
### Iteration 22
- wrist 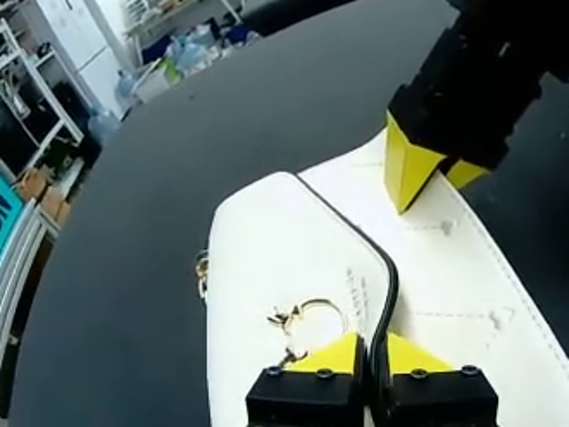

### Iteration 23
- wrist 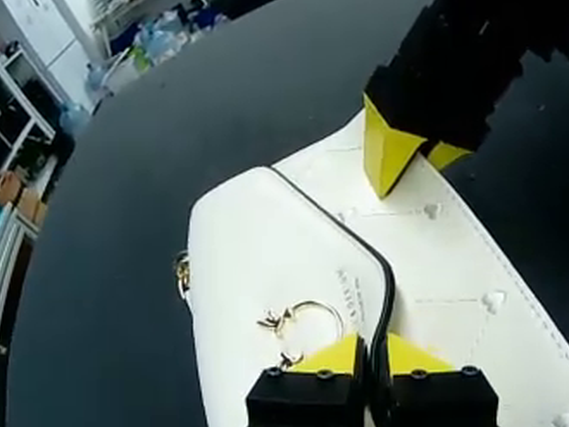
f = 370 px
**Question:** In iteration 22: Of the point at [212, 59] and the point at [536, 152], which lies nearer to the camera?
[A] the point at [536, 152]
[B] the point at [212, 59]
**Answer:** A

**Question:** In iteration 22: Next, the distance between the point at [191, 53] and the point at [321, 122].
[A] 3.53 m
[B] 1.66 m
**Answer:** A

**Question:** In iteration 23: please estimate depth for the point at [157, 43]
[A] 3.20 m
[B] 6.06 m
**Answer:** A

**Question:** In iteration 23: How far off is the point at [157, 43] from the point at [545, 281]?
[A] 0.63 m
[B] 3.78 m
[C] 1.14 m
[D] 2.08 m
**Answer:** B

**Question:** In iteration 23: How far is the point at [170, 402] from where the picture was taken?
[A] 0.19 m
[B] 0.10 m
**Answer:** A

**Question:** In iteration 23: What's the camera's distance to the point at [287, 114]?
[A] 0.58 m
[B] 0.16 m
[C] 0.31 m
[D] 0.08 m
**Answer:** C

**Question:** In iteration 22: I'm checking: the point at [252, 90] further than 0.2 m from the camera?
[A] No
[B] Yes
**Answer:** B

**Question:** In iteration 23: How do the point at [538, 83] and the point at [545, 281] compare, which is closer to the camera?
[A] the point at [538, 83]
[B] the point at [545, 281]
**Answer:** B

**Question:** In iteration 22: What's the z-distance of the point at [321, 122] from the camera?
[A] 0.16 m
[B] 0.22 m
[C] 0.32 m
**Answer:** C

